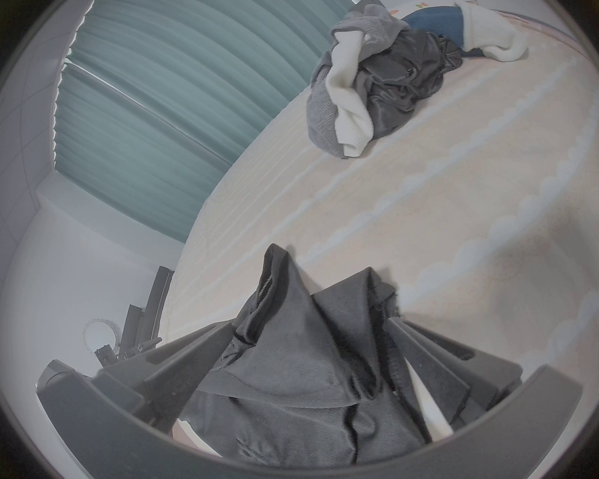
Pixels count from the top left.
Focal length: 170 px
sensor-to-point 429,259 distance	9.7 centimetres
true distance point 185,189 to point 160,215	64.0 centimetres
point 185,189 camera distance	164.0 centimetres
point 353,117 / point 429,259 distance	17.9 centimetres
